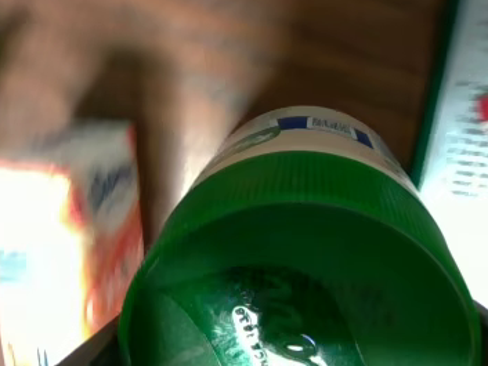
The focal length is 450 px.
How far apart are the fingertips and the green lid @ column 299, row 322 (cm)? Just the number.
2.4

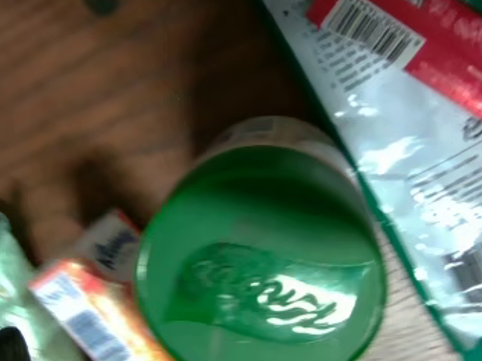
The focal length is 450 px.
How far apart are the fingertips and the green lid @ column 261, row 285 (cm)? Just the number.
2.1

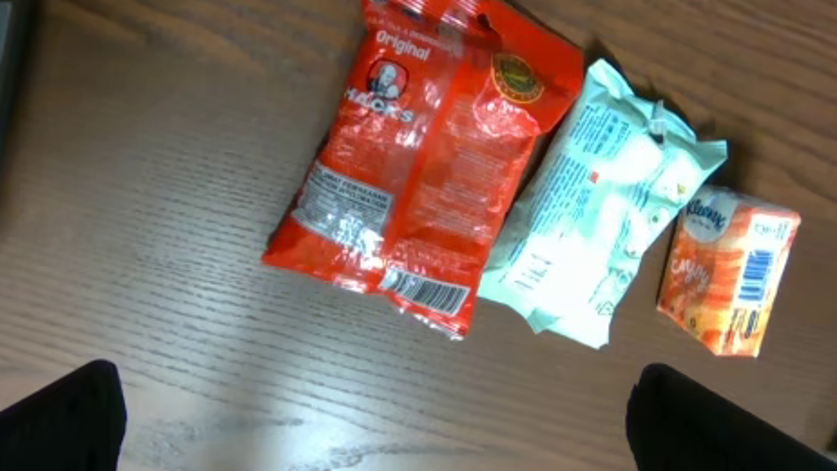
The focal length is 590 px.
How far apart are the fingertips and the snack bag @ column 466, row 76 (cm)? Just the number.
18.7

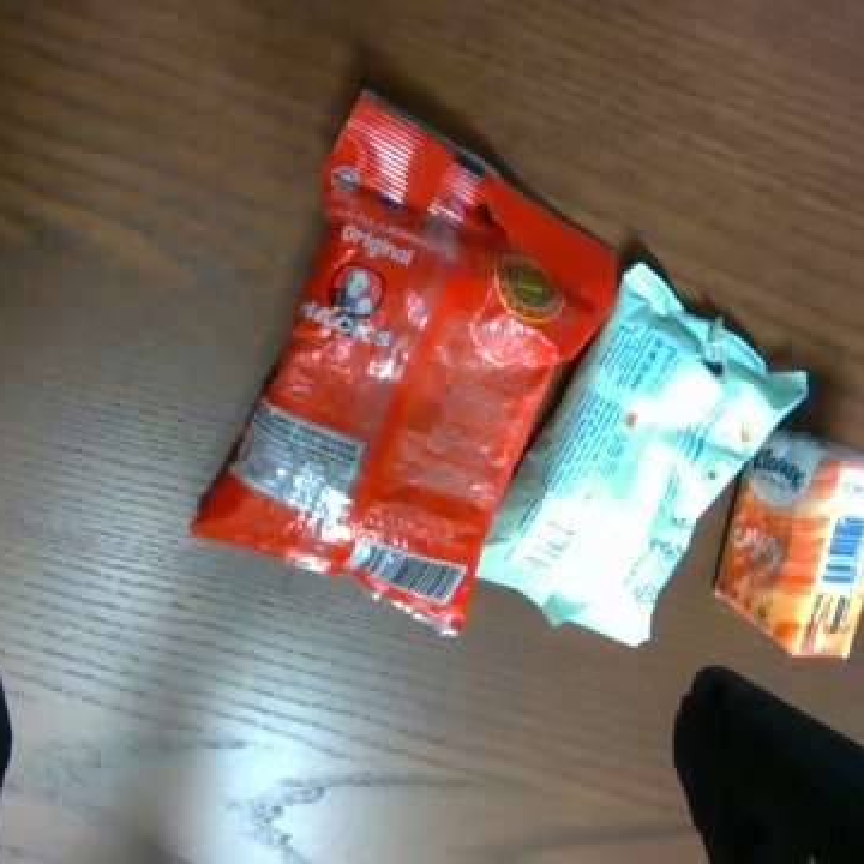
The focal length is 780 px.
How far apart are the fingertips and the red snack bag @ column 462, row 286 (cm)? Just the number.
18.7

